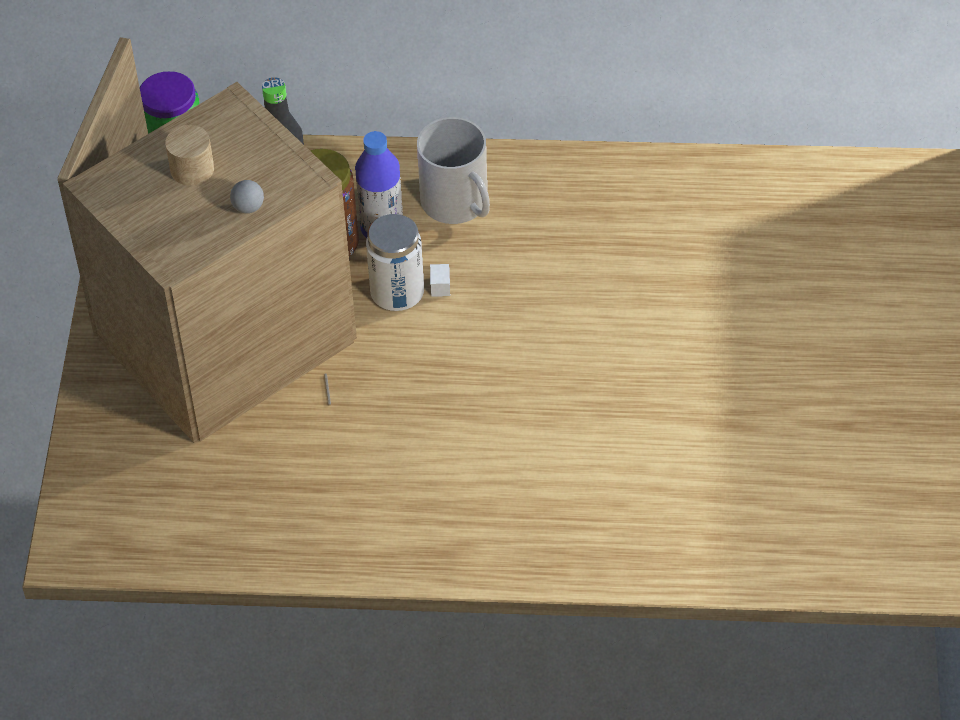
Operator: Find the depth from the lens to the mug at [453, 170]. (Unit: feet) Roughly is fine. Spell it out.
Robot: eleven feet
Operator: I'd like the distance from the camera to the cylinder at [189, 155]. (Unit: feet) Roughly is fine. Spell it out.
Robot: ten feet
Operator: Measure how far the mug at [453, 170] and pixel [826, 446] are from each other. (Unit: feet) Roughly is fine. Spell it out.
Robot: two feet
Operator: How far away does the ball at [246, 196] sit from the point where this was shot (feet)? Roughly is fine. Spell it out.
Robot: ten feet
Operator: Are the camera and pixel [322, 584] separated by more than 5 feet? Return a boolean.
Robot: true
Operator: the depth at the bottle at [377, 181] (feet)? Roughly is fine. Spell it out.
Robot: eleven feet
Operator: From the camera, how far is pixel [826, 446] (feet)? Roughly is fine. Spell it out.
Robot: ten feet
